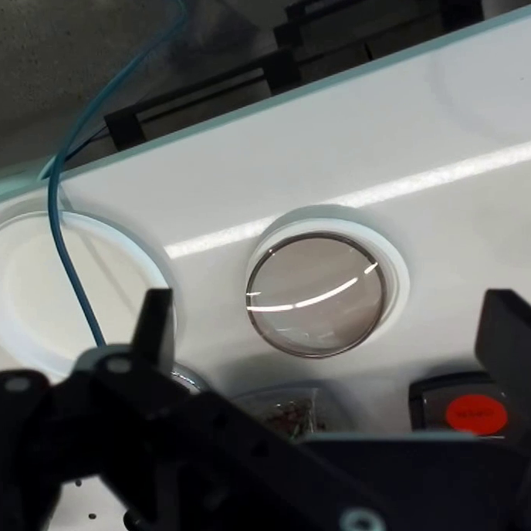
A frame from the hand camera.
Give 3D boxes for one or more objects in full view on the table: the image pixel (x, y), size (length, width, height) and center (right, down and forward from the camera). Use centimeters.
- white bowl with lid: [316, 287], [14.8, 14.5, 1.7], [5.7, 2.2, 54.7] cm

